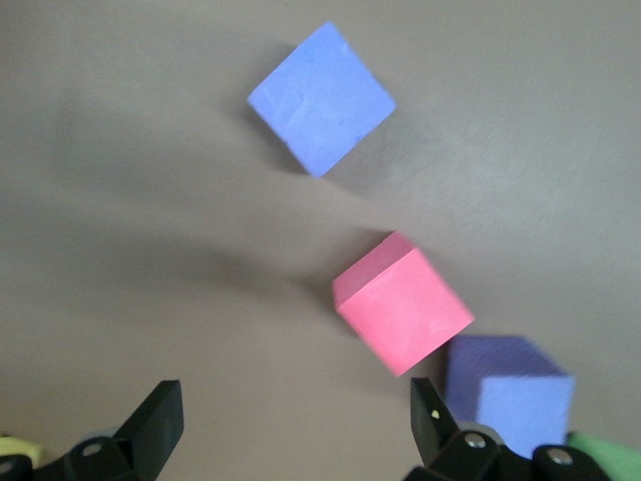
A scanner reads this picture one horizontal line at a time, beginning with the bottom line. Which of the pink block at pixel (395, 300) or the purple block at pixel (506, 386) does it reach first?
The purple block
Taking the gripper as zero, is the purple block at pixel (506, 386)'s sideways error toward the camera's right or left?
Right
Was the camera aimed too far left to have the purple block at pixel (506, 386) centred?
Yes
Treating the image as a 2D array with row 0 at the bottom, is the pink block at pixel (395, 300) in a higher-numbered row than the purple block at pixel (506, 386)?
Yes
